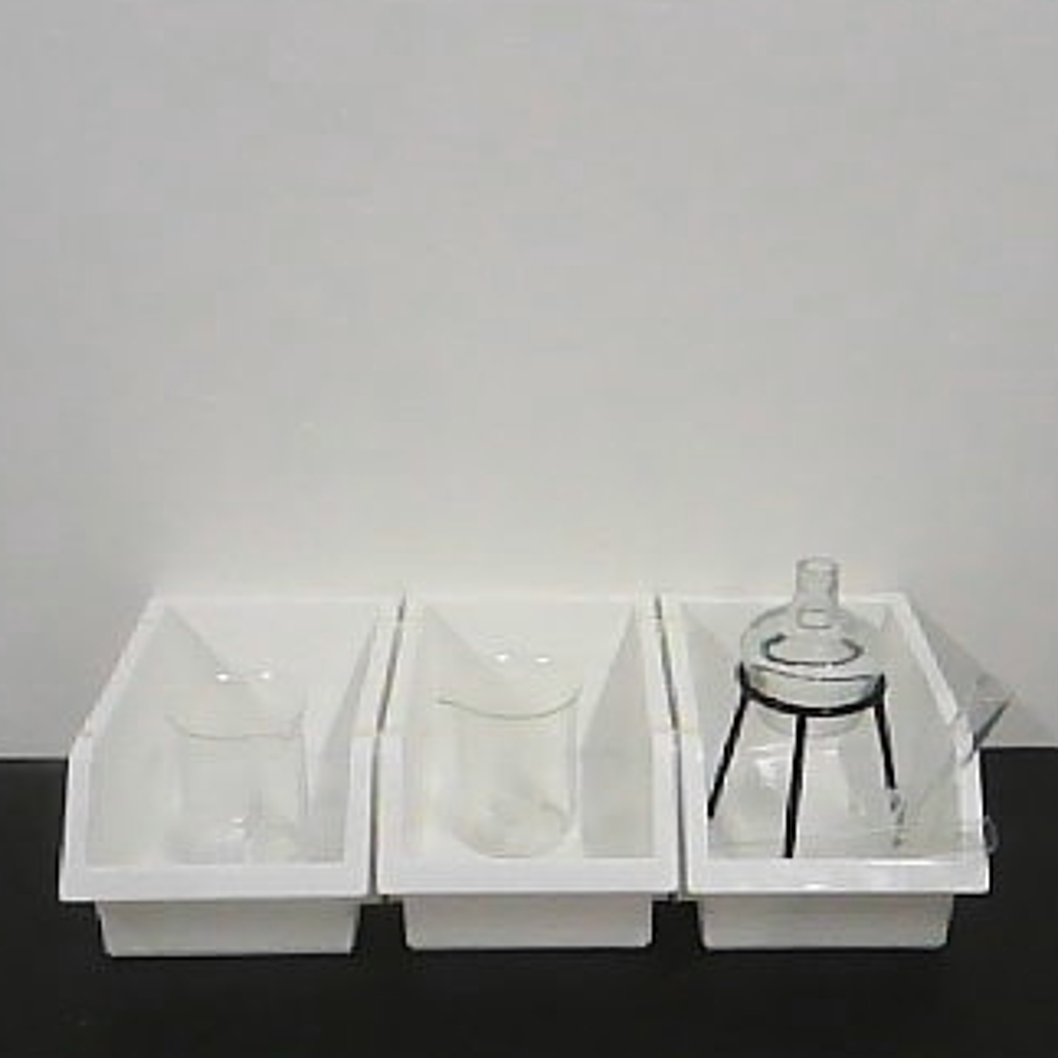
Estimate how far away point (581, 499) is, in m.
0.981
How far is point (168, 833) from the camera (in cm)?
95.3
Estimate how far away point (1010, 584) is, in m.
1.003
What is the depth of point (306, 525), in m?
0.985
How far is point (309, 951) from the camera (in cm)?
84.8
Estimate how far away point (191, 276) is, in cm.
91.9
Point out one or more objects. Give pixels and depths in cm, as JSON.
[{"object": "glass flask on tripod", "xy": [810, 669], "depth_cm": 88.8}, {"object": "clear glass funnel", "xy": [941, 712], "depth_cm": 88.2}]
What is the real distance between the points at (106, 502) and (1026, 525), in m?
0.559
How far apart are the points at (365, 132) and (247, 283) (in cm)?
10.9
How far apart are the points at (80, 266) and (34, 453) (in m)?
0.118
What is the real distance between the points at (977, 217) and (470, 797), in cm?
45.3
